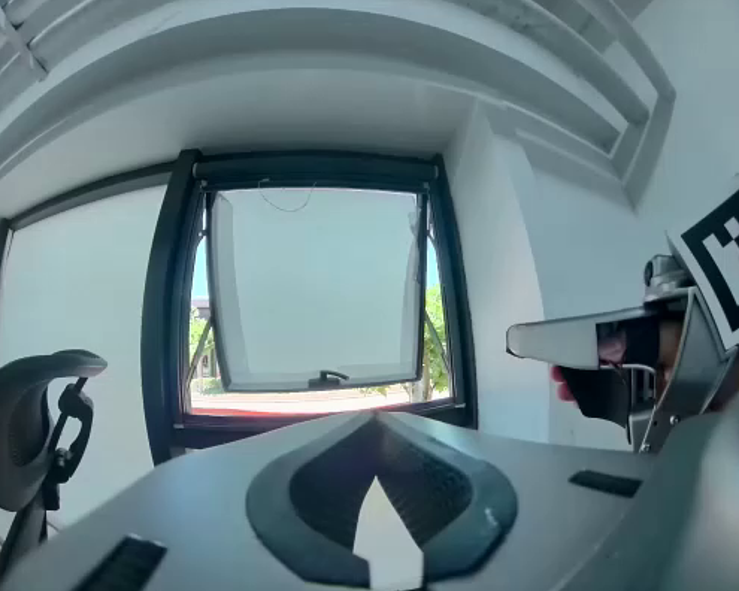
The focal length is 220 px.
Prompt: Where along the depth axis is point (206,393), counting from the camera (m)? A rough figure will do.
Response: 0.72m

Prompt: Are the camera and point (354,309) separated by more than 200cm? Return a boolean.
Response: false

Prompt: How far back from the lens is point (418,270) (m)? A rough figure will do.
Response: 0.86m

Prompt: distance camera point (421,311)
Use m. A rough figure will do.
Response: 0.88m

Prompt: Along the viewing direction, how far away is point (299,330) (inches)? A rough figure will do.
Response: 33in

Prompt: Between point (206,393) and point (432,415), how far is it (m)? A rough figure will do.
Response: 0.81m

